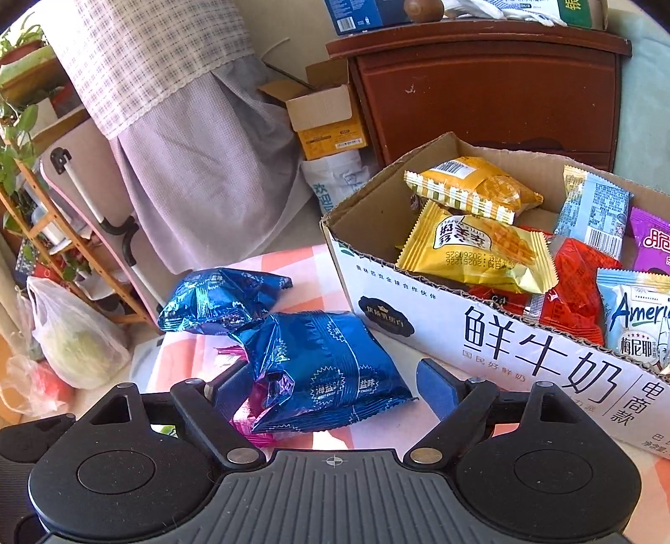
From the viewpoint of this photo, the spot at pixel (238, 437) is 6.3cm away.
The z-distance from the camera to the spot at pixel (162, 219) is 56.5cm.
The straight-line distance between the spot at pixel (597, 239) and the spot at pixel (293, 157) is 57.0cm.
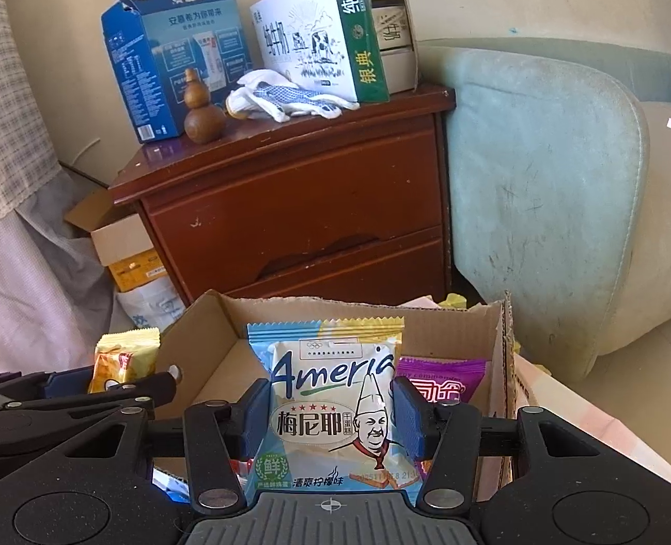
From the viewpoint of this photo, the spot at pixel (49, 333) is 54.2cm away.
The z-distance from the camera to the spot at pixel (270, 190) is 50.7cm.
The straight-line distance between the spot at pixel (301, 450) and the spot at pixel (589, 112) is 34.9cm.
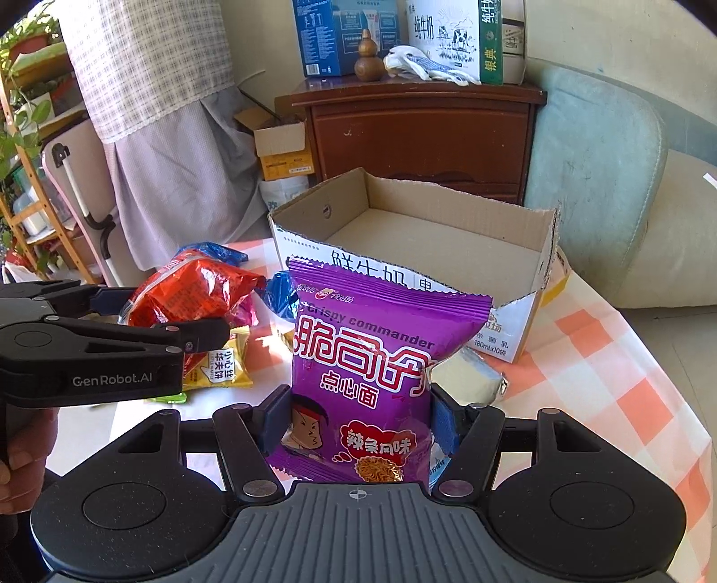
From the viewpoint of this photo, the spot at pixel (352, 221) is 47.0cm away.
The z-distance from the camera to the spot at pixel (455, 235) is 42.3cm.
The straight-line distance between the spot at pixel (455, 235) and the spot at pixel (576, 160) is 28.2cm.
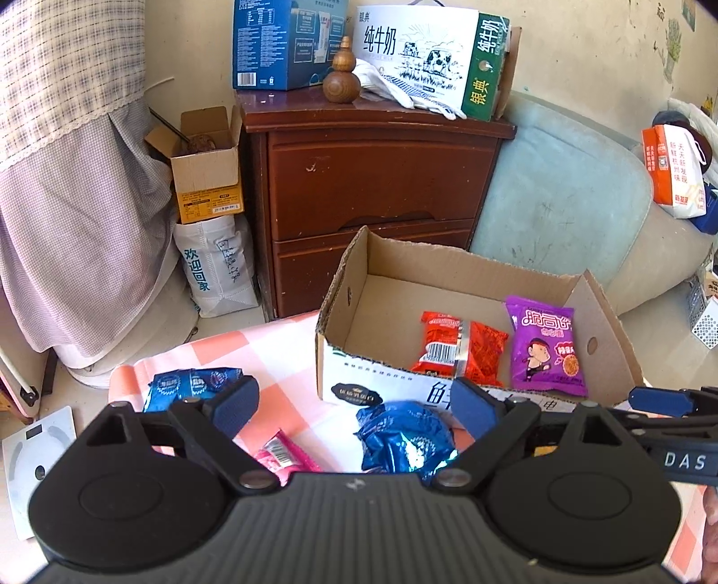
From the viewpoint of this photo, the spot at pixel (268, 235) is 53.1cm away.
The z-distance from the camera to the spot at pixel (228, 309) is 74.2cm.
The straight-line distance between the spot at pixel (228, 309) and the spot at pixel (424, 530) is 76.0cm.
